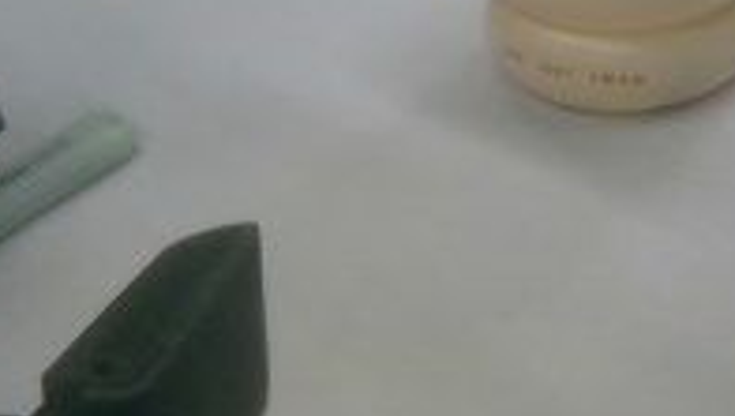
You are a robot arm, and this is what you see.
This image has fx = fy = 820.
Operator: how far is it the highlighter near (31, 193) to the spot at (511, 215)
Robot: 6.7 inches.
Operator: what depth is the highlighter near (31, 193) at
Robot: 11.8 inches.
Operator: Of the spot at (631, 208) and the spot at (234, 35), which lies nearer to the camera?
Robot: The spot at (631, 208).
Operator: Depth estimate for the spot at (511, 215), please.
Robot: 10.0 inches.
